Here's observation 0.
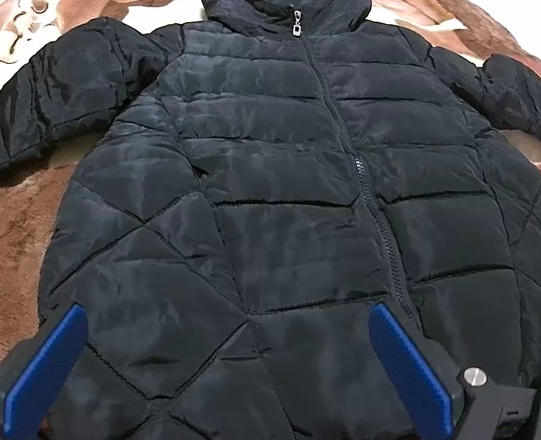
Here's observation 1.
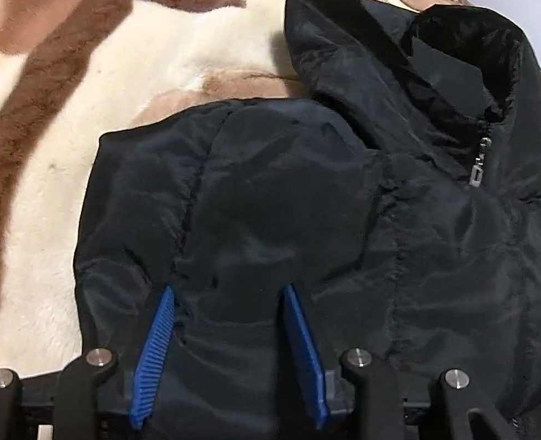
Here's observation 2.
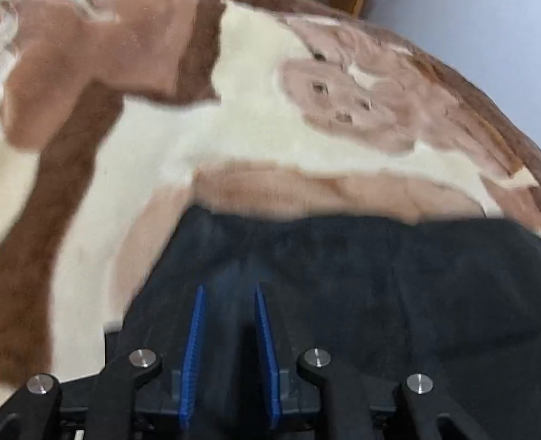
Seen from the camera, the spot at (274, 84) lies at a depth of 491 mm.
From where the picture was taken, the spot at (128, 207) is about 264 mm away.
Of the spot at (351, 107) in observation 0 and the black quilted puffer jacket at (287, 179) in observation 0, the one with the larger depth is the spot at (351, 107) in observation 0.
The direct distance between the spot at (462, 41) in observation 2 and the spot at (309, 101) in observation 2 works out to 1629 mm.
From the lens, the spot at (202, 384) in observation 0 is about 169 mm away.
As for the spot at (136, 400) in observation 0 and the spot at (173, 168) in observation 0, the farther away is the spot at (173, 168) in observation 0.
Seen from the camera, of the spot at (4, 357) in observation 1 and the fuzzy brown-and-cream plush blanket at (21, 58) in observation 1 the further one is the fuzzy brown-and-cream plush blanket at (21, 58) in observation 1.
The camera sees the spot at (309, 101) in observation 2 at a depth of 496 mm.
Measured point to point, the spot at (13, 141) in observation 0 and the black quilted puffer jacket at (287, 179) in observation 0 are 295 mm apart.
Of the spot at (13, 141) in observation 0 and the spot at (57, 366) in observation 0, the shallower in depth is the spot at (57, 366) in observation 0.
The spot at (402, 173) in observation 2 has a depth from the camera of 425 mm.
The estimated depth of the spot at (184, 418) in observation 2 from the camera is 63 mm.
